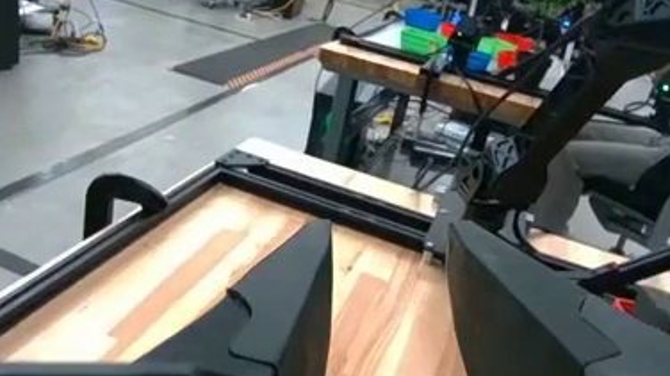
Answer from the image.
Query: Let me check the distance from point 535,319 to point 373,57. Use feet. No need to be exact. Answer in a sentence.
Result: A straight line from point 535,319 to point 373,57 would be 6ft long.
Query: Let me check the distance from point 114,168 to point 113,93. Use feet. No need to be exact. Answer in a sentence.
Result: A straight line from point 114,168 to point 113,93 would be 3ft long.
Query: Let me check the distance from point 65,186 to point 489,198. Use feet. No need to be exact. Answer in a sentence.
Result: A straight line from point 65,186 to point 489,198 would be 7ft long.
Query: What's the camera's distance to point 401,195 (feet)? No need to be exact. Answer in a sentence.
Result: In camera coordinates, point 401,195 has a depth of 3ft.
